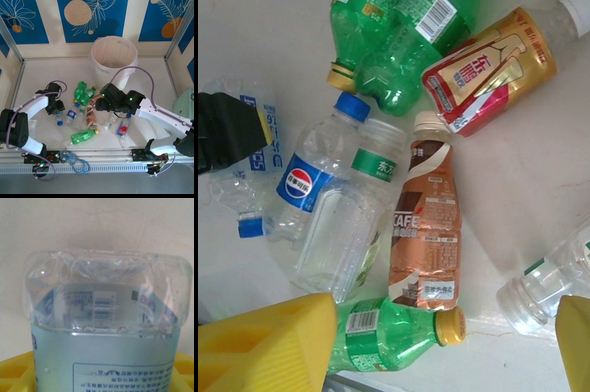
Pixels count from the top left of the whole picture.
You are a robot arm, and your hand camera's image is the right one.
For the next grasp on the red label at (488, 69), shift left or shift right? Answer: Right.
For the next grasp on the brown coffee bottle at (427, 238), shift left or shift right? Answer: Left.
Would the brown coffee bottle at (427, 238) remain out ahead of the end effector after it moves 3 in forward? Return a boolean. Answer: True
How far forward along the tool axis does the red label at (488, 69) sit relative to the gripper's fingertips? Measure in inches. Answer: 7.0 in.
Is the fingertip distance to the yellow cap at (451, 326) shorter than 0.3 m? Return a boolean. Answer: True
